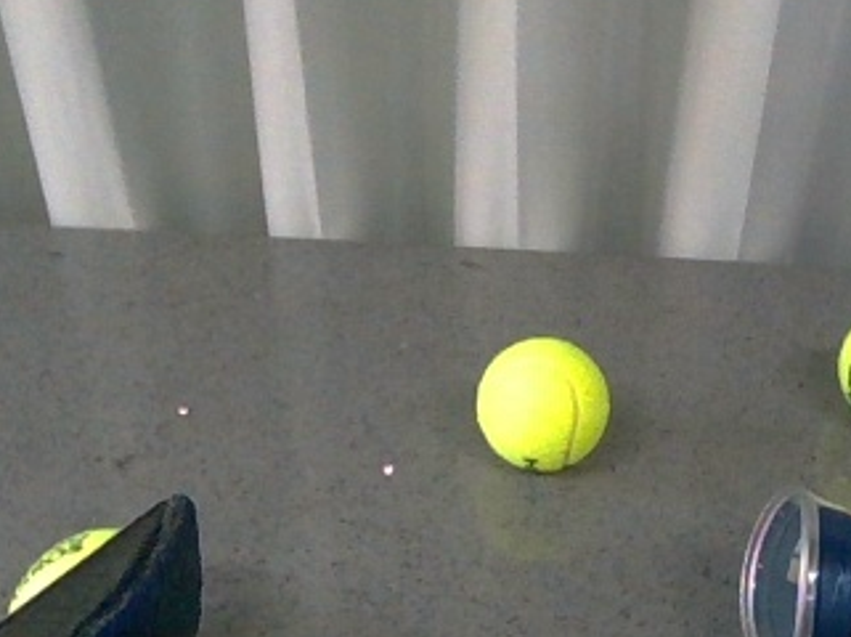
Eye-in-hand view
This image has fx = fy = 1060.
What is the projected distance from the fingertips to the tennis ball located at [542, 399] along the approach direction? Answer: 14.0 in
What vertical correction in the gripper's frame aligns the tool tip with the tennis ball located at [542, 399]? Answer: 8.9 in down
